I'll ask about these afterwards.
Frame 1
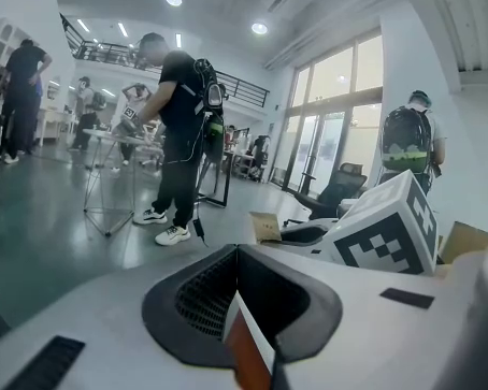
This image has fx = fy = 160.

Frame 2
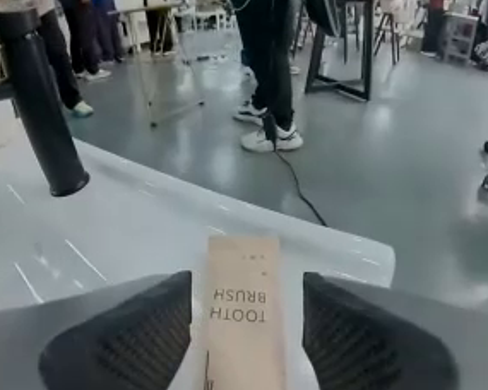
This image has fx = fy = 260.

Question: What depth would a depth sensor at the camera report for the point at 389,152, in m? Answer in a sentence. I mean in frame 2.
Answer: The scene depth at the point at 389,152 is 1.14 m.

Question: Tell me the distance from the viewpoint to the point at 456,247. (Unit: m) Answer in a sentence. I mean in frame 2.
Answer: Looking through the camera, the point at 456,247 is about 0.72 m away.

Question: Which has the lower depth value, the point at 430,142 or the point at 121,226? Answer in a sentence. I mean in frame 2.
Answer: Of the point at 430,142 and the point at 121,226, the shallower in depth is the point at 121,226.

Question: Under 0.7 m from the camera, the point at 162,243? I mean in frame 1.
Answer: no

